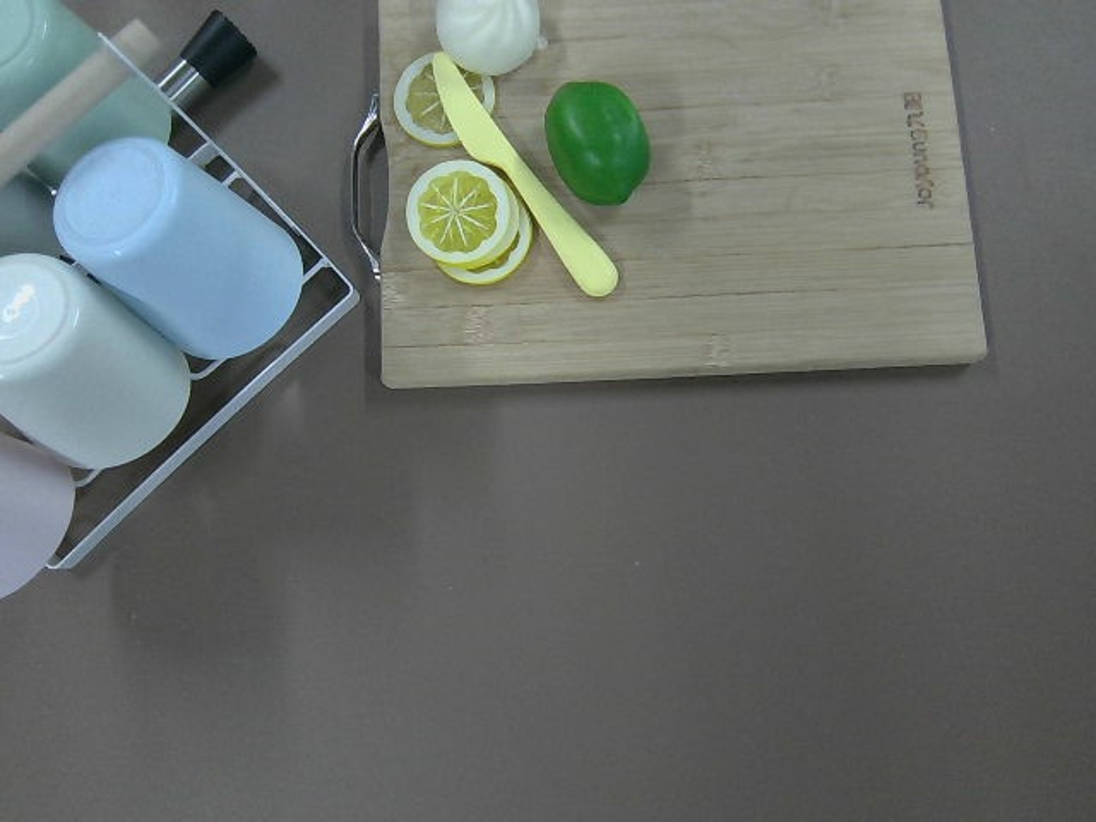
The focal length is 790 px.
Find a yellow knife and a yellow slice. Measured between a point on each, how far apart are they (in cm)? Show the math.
Yellow knife: pixel (485, 141), depth ≈ 44.5 cm
Yellow slice: pixel (463, 209), depth ≈ 43.4 cm
Difference across the image ≈ 4.3 cm
Depth difference = 44.5 - 43.4 = 1.1 cm
Total distance = √(difference across the image² + depth difference²) = √(4.3² + 1.1²) = 4.4 cm
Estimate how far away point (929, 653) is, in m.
0.42
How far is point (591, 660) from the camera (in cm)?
42.3
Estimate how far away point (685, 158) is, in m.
0.45
